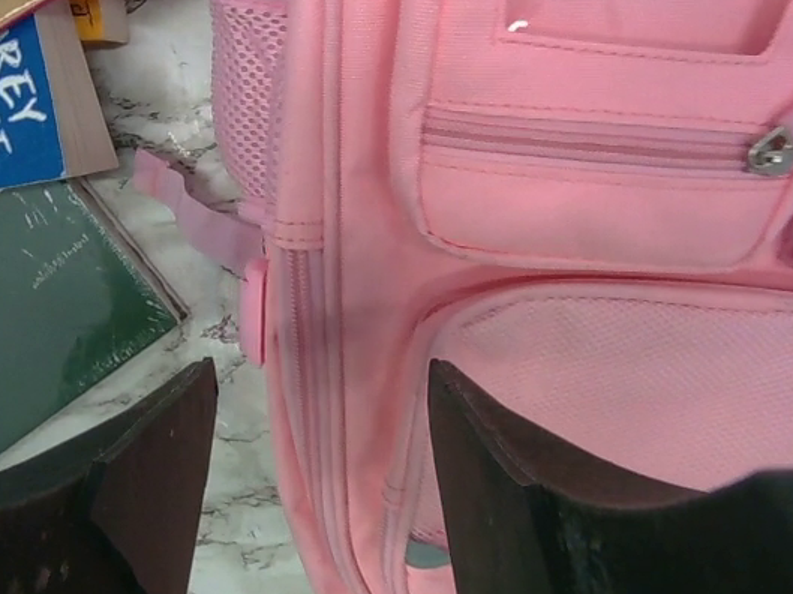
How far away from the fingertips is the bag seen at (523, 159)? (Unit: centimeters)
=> 7.5 cm.
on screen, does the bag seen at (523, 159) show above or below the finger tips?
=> The bag seen at (523, 159) appears above the finger tips in the image.
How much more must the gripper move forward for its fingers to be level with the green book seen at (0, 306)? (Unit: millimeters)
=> 110 mm from the fingertips.
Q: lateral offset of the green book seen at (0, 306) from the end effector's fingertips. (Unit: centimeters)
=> Something like 16.9 cm to the left.
